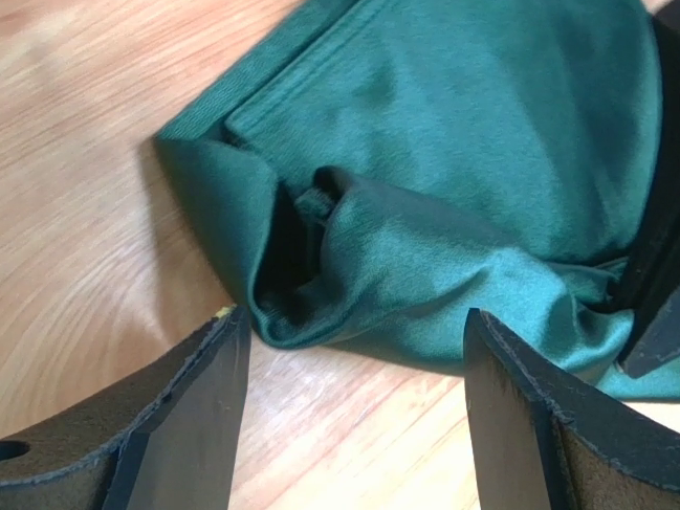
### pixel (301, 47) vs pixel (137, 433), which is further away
pixel (301, 47)

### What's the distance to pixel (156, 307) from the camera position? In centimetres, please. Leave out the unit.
18.0

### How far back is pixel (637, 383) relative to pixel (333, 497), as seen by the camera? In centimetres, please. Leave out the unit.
5.1

